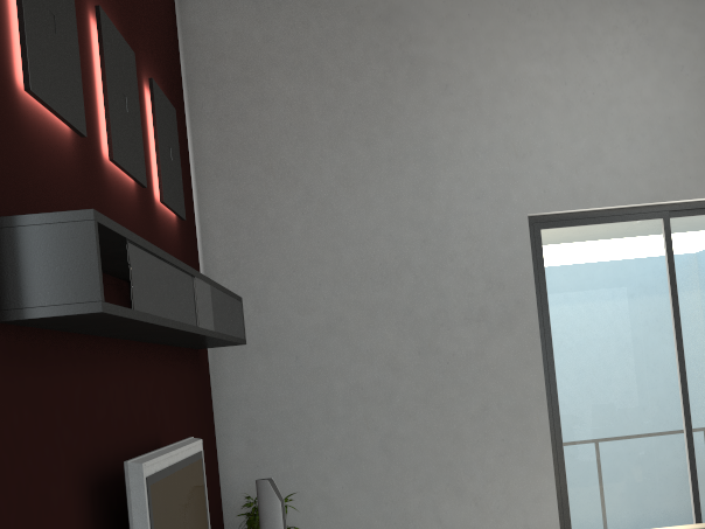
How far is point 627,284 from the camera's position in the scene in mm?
7138

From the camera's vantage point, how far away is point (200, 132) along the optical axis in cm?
718

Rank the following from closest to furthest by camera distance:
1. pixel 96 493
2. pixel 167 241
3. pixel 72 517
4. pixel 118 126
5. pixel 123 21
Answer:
1. pixel 72 517
2. pixel 96 493
3. pixel 118 126
4. pixel 123 21
5. pixel 167 241

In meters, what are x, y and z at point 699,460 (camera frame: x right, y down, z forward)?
(2.44, 1.37, 7.03)

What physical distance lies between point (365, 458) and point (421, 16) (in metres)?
3.05

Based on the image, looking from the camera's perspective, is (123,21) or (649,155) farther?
(649,155)

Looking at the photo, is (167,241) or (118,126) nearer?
(118,126)

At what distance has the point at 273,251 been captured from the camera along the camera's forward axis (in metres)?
7.09

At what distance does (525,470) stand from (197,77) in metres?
3.47

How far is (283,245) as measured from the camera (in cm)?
709

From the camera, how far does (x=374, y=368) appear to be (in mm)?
7002

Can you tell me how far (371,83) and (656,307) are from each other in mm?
2518

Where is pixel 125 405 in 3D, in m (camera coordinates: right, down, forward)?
(-0.97, 0.61, 4.52)

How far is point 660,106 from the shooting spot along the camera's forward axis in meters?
7.16

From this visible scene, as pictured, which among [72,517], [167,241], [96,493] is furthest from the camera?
[167,241]

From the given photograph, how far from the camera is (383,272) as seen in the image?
7067 mm

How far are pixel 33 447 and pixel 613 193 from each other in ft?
16.0

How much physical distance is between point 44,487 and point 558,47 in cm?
508

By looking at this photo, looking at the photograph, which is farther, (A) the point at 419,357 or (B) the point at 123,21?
(A) the point at 419,357

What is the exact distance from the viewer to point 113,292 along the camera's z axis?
4.55 metres

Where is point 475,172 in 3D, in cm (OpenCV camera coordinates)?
(85, -63, 713)

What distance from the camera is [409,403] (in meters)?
6.97

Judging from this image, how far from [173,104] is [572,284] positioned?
2918 millimetres
